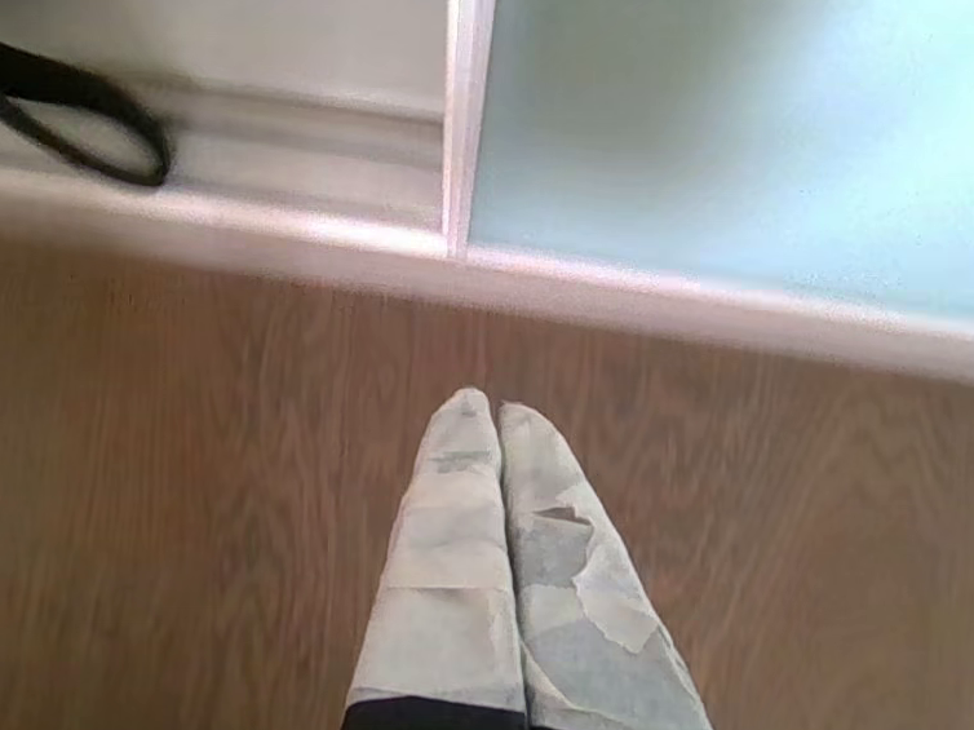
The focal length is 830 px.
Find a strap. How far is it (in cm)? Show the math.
Pixel: (5, 75)
Edges: (15, 130), (52, 61)
Size in pixels = √((52 − 15)² + (130 − 61)²) = 78 px
Actual size ≈ 5.3 cm
Depth = focal length × actual size / size in pixels = 830 × 5.3 / 78 = 56.4 cm
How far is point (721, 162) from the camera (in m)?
0.37
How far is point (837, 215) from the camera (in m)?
0.40
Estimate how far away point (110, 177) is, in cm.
54.0
